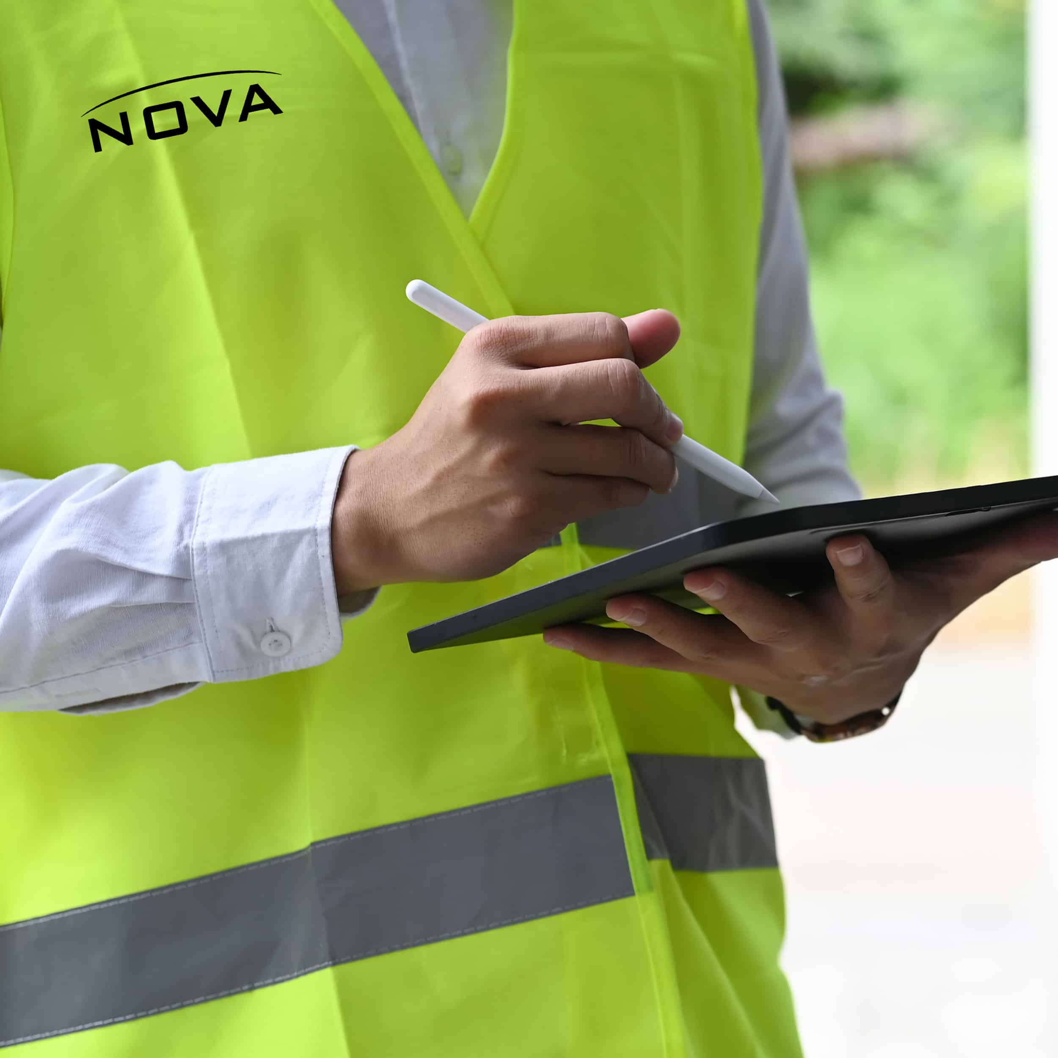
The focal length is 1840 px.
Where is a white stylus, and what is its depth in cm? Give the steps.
Location: (680, 447)
Edges: (407, 286), (775, 502)
Apparent size = √((775 − 407)² + (502 − 286)²) = 427 px
True size ≈ 16.5 cm
Distance = focal length × true size / apparent size = 1840 × 16.5 / 427 = 71.1 cm
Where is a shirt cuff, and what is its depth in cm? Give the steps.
Location: (268, 564)
Edges: (255, 678), (278, 456)
Apparent size = √((278 − 255)² + (678 − 456)²) = 223 px
True size ≈ 8.5 cm
Distance = focal length × true size / apparent size = 1840 × 8.5 / 223 = 70.1 cm
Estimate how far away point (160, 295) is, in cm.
75.6
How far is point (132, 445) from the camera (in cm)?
75.6
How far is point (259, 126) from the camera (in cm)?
75.0
